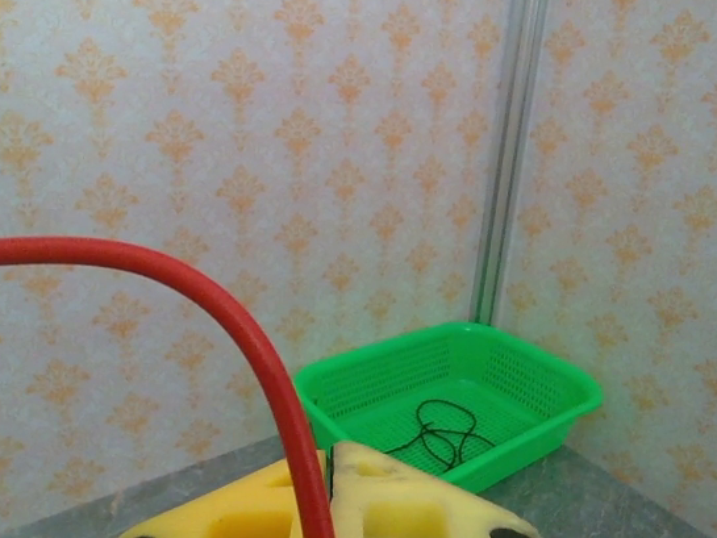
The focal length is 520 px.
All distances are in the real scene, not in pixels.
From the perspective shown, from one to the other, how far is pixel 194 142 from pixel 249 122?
0.066 m

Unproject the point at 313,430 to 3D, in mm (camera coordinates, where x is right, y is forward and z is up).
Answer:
(-57, 647, -205)

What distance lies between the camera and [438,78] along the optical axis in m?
0.696

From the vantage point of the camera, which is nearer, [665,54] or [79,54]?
[79,54]

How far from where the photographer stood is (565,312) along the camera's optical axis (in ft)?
2.538

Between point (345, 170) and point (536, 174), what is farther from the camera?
point (536, 174)

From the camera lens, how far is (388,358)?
30.38 inches

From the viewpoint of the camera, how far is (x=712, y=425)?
63.6 cm

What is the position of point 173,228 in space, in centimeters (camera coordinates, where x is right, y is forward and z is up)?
(-20.0, 54.8, 4.4)

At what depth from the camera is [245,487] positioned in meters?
0.074

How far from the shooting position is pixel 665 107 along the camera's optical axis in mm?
627

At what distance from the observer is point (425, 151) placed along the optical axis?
722mm

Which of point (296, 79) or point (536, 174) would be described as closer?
point (296, 79)

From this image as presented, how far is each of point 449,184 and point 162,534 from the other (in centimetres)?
74.1

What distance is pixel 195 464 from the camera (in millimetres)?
645

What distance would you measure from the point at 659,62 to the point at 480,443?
52.3 centimetres

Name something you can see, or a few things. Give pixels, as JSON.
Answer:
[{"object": "red wire", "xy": [247, 332]}]

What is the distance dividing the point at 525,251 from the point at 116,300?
1.926 feet
